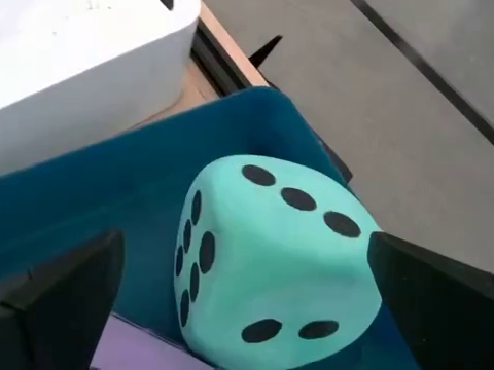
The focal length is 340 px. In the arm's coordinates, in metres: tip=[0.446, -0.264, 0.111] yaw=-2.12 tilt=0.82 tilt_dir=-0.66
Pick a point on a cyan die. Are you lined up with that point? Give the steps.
Cyan die: at (274, 262)
Going straight down, the gripper lands at: (240, 255)
Error right in the picture ≈ 0.012 m
Error up in the picture ≈ -0.002 m
Picture right, in the arm's axes = (cos(yaw), sin(yaw)) = (cos(-2.12), sin(-2.12)) = (-0.522, -0.853)
Picture up, in the arm's axes = (-sin(yaw), cos(yaw)) = (0.853, -0.522)
Move = error right · picture right + error up · picture up = 0.012 · (-0.522, -0.853) + (-0.002) · (0.853, -0.522) = (-0.008, -0.009) m
Goal = tip + move = (0.446, -0.264) + (-0.008, -0.009) = (0.438, -0.273) m
Distance to move = √((-0.008)² + (-0.009)²) = 0.012 m
Lined up (within 0.02 m)? 0.012 < 0.02, so yes
